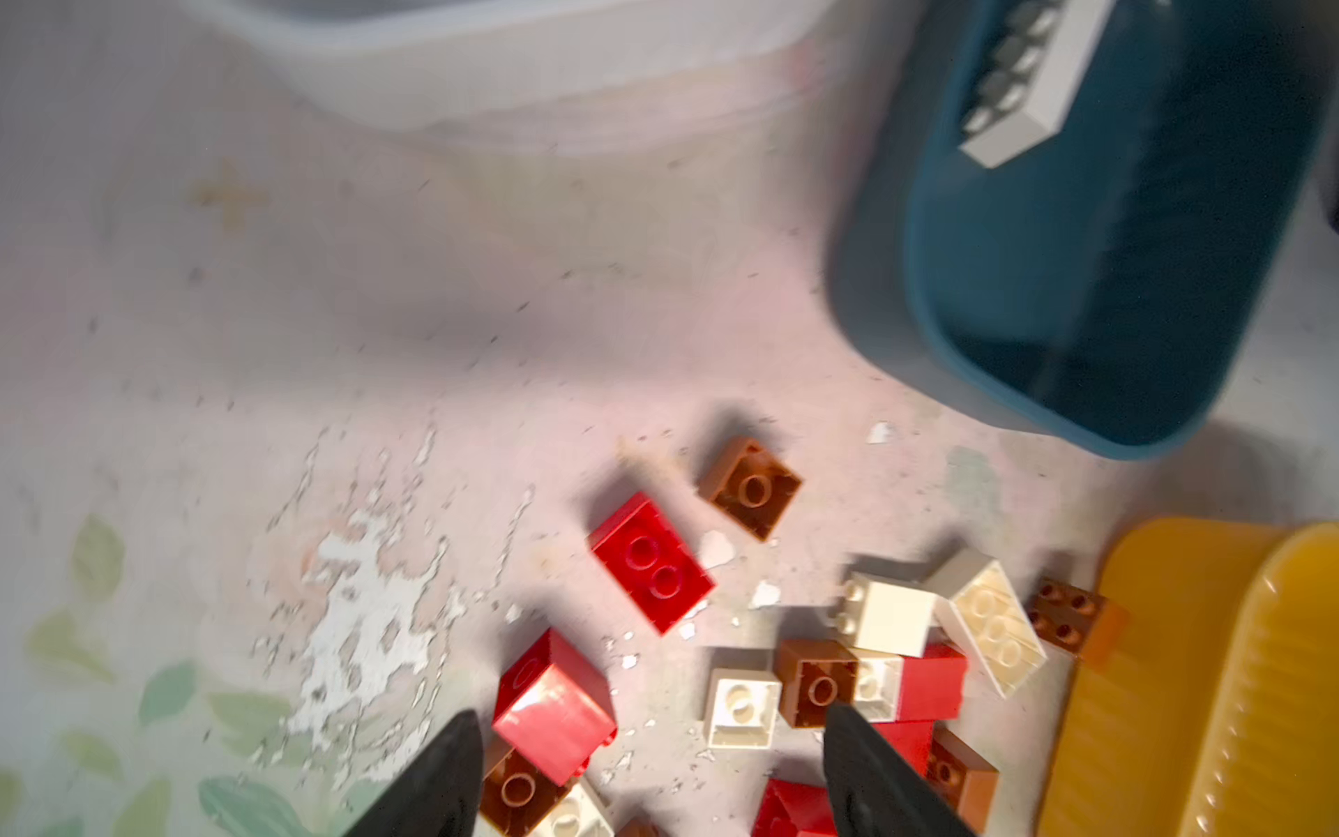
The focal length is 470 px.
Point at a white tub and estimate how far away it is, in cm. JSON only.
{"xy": [392, 65], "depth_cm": 13.0}
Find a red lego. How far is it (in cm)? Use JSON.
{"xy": [644, 553], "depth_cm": 19.8}
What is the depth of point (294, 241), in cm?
17.6
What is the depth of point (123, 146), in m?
0.163
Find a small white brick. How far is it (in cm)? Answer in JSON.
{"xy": [886, 614], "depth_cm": 23.2}
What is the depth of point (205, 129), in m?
0.167
